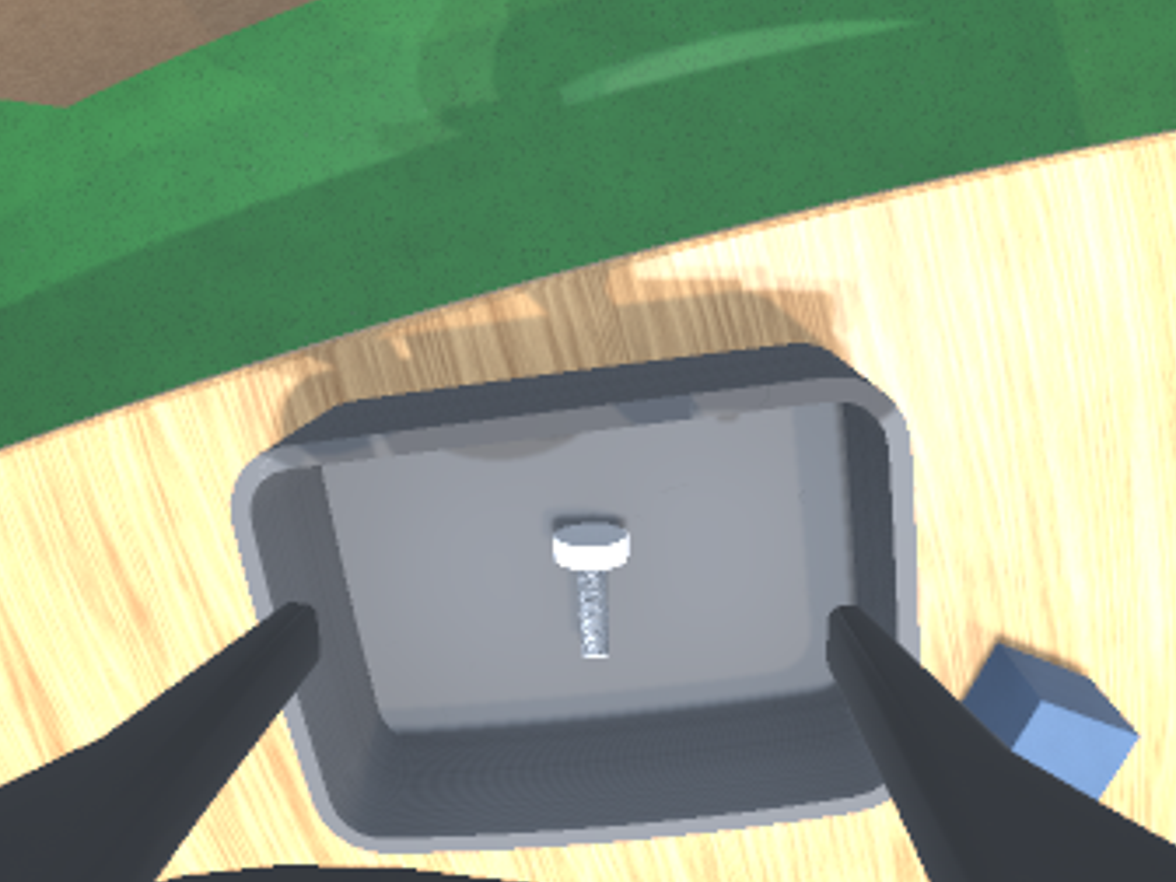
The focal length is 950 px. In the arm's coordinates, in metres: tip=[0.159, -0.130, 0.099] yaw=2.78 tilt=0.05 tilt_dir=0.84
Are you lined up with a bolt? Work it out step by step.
Bolt: pixel (589, 558)
Going straight down, the gripper lands at: (603, 457)
Gap right in the image: about -0.003 m
Gap up in the image: about -0.021 m
Image right, in the arm's axes = (cos(yaw), sin(yaw)) = (cos(2.78), sin(2.78)) = (-0.935, 0.354)
Image up, in the arm's axes = (-sin(yaw), cos(yaw)) = (-0.354, -0.935)
Move = gap right * image right + gap up * image up = -0.003 * (-0.935, 0.354) + (-0.021) * (-0.354, -0.935) = (0.010, 0.019) m
Goal = tip + move = (0.159, -0.130) + (0.010, 0.019) = (0.169, -0.111) m
Distance to move = sqrt(0.010^2 + 0.019^2) = 0.021 m
Lined up (within 0.02 m)? 0.021 >= 0.02, so no
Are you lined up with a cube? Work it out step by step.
Cube: pixel (1051, 719)
Going straight down, the gripper lands at: (603, 457)
Gap right in the image: about 0.118 m
Gap up in the image: about -0.063 m
Image right, in the arm's axes = (cos(yaw), sin(yaw)) = (cos(2.78), sin(2.78)) = (-0.935, 0.354)
Image up, in the arm's axes = (-sin(yaw), cos(yaw)) = (-0.354, -0.935)
Move = gap right * image right + gap up * image up = 0.118 * (-0.935, 0.354) + (-0.063) * (-0.354, -0.935) = (-0.088, 0.101) m
Goal = tip + move = (0.159, -0.130) + (-0.088, 0.101) = (0.071, -0.029) m
Distance to move = sqrt((-0.088)^2 + 0.101^2) = 0.134 m
Lined up (within 0.02 m)? 0.134 >= 0.02, so no
